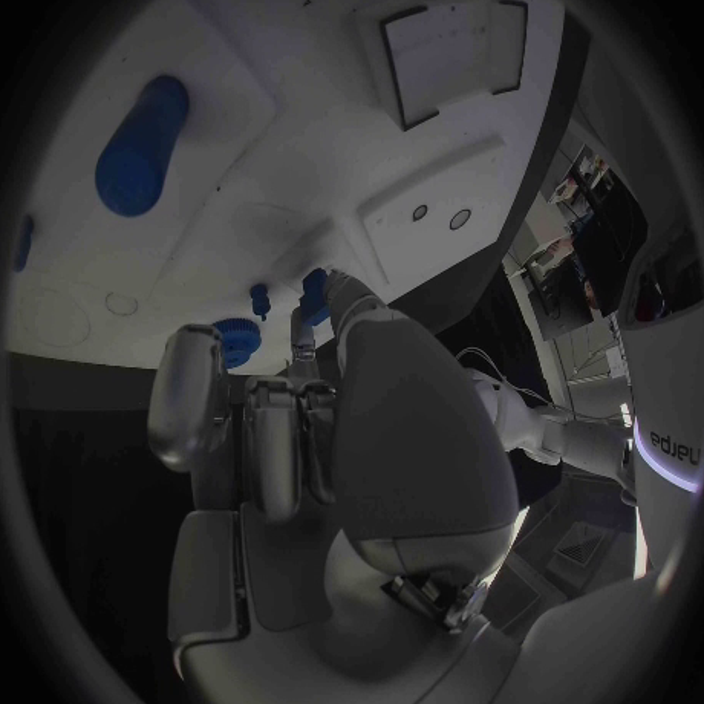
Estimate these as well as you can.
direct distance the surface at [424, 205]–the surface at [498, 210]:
111 mm
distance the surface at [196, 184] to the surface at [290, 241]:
70 mm
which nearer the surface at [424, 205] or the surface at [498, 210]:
the surface at [424, 205]
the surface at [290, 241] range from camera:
123 mm
